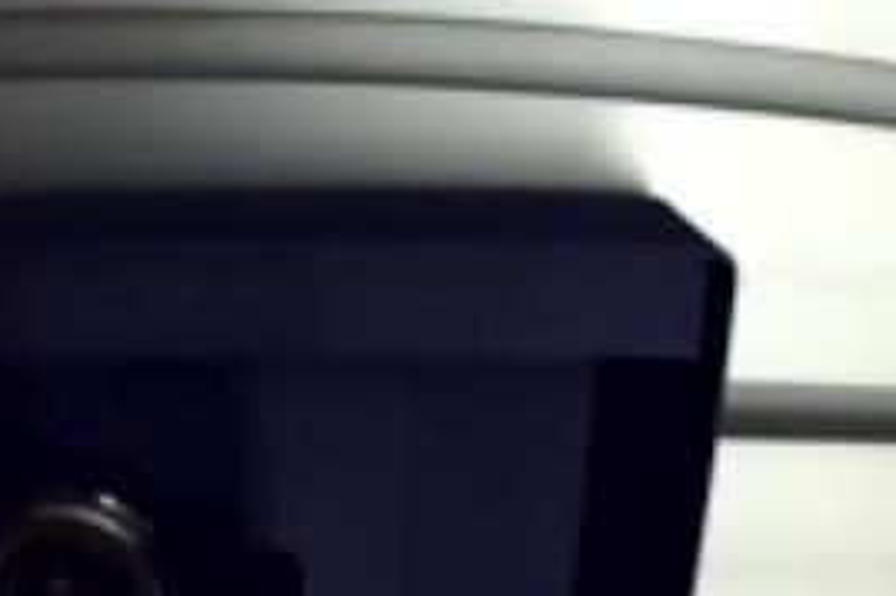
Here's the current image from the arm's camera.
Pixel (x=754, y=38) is 0.0in above the table.
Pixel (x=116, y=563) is 0.6in above the table.
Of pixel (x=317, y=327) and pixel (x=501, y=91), pixel (x=501, y=91) is lower.
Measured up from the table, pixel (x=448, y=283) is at 1.2in.
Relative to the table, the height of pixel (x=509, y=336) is 1.2in.
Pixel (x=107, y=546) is 0.6in above the table.
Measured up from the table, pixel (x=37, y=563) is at 0.6in.
